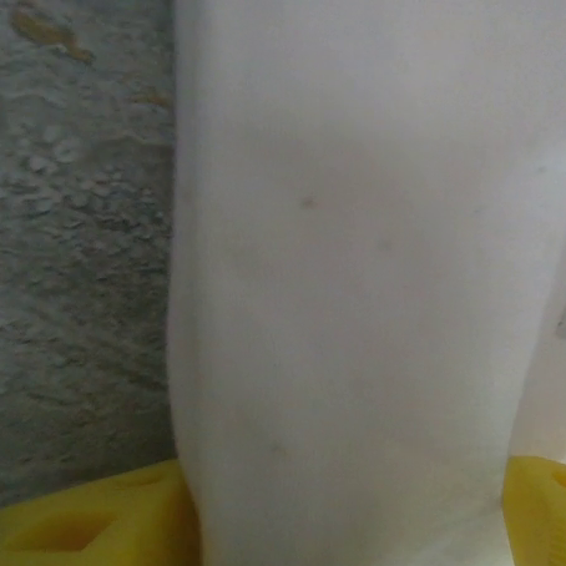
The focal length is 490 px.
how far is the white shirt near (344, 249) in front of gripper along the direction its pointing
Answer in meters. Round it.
0.02 m
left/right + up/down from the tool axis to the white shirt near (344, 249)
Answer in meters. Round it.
left 0.00 m, up 0.04 m
